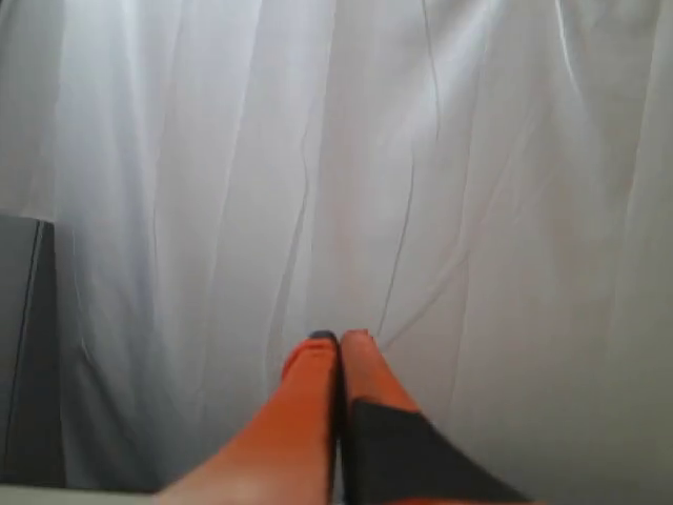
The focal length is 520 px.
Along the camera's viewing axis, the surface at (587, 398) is 84.4 centimetres out.
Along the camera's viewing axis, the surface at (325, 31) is 73.8 centimetres out.
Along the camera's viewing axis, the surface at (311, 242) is 78.7 centimetres out.
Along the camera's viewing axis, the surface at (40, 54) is 75.9 centimetres out.
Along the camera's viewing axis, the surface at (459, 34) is 74.7 centimetres out.
